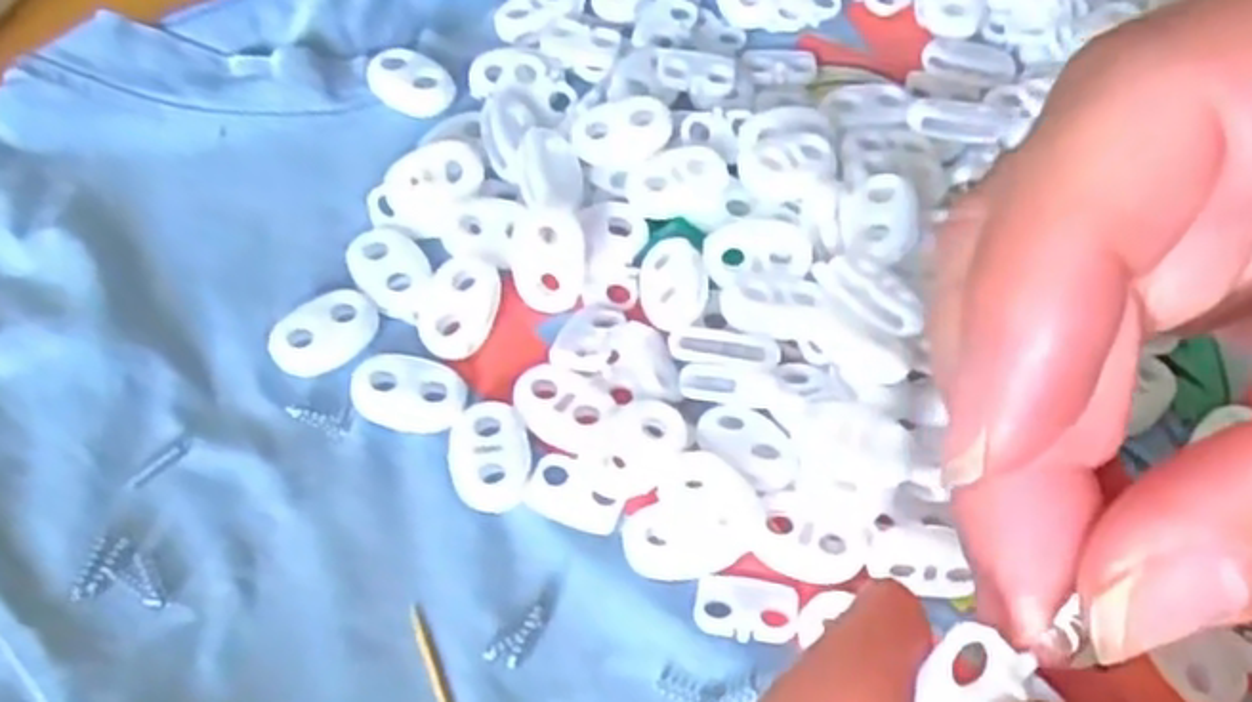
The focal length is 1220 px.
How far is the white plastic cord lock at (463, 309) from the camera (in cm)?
25.0
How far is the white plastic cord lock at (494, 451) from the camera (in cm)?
23.4
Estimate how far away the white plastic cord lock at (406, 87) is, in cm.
28.3
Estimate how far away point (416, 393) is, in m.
0.238
